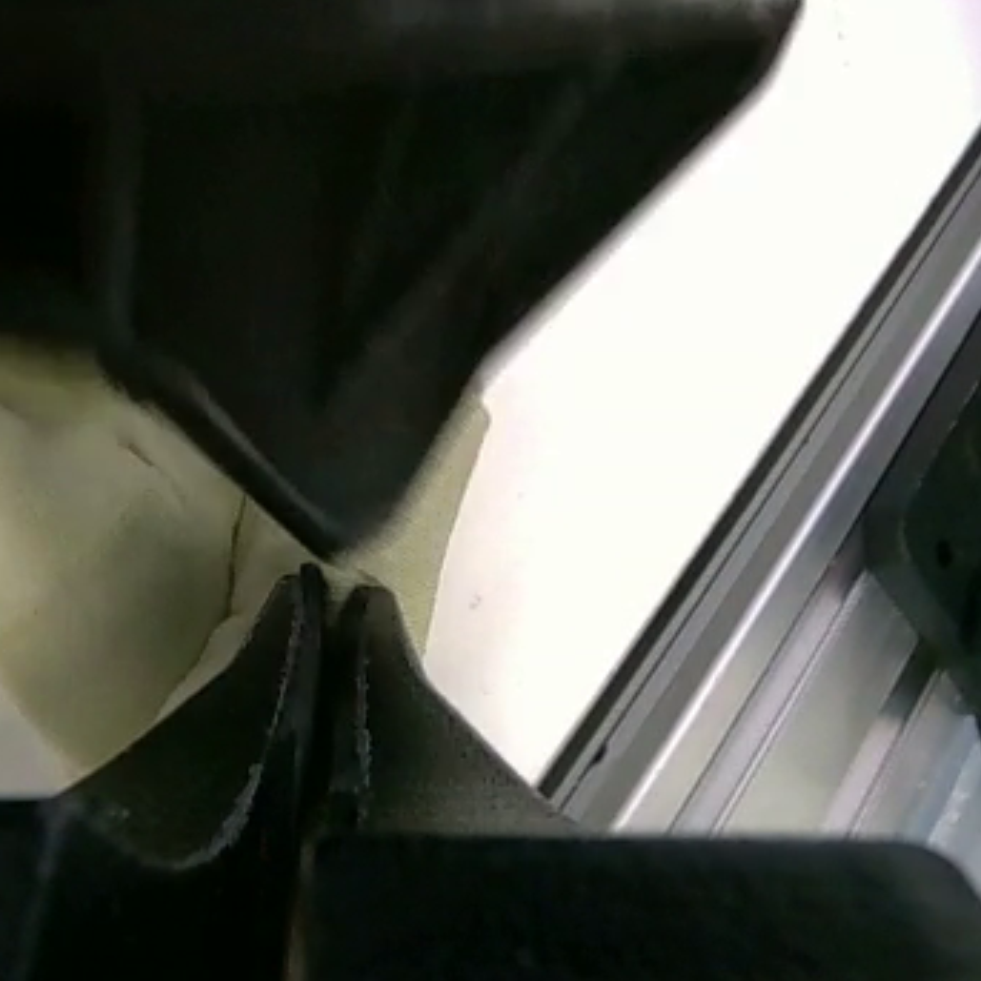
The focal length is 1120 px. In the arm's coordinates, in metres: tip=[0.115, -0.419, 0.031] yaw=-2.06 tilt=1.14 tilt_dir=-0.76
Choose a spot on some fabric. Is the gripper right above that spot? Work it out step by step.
Fabric: at (110, 567)
Spot straight below the gripper: (276, 614)
Error right in the image ~ -0.028 m
Error up in the image ~ 0.004 m
Image right, in the arm's axes = (cos(yaw), sin(yaw)) = (cos(-2.06), sin(-2.06)) = (-0.470, -0.883)
Image up, in the arm's axes = (-sin(yaw), cos(yaw)) = (0.883, -0.470)
Move = error right * image right + error up * image up = -0.028 * (-0.470, -0.883) + 0.004 * (0.883, -0.470) = (0.017, 0.023) m
Target = tip + move = (0.115, -0.419) + (0.017, 0.023) = (0.132, -0.396) m
Distance to move = sqrt(0.017**2 + 0.023**2) = 0.029 m
Lined up (within 0.02 m)? 0.029 >= 0.02, so no
